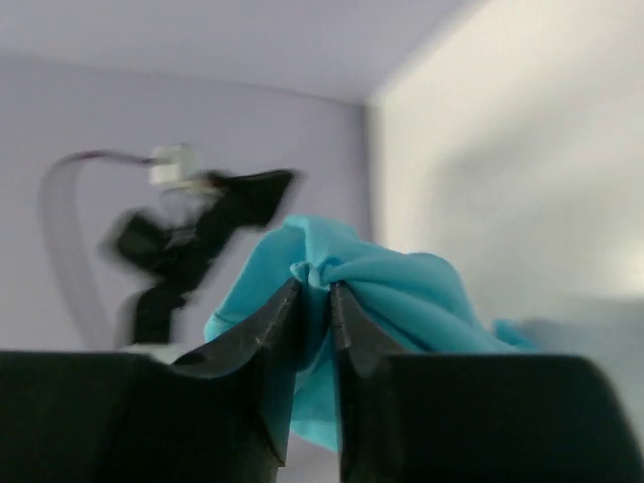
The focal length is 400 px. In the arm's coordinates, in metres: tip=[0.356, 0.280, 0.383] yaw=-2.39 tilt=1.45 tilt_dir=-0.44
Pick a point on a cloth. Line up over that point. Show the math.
Cloth: pixel (403, 292)
Going straight down, the gripper lands: right of the image
Gap right in the image: about 0.014 m, ignoring height (the point only appears left of the landing spot because of the viewpoint)
Gap up in the image: about -0.002 m
Image right, in the arm's axes = (cos(yaw), sin(yaw)) = (cos(-2.39), sin(-2.39)) = (-0.731, -0.683)
Image up, in the arm's axes = (-sin(yaw), cos(yaw)) = (0.683, -0.731)
Move = gap right * image right + gap up * image up = 0.014 * (-0.731, -0.683) + (-0.002) * (0.683, -0.731) = (-0.012, -0.008) m
New position = tip + move = (0.356, 0.280) + (-0.012, -0.008) = (0.344, 0.272) m
Length of the move = sqrt((-0.012)^2 + (-0.008)^2) = 0.014 m
Lined up already (within 0.02 m)? 0.014 < 0.02, so yes
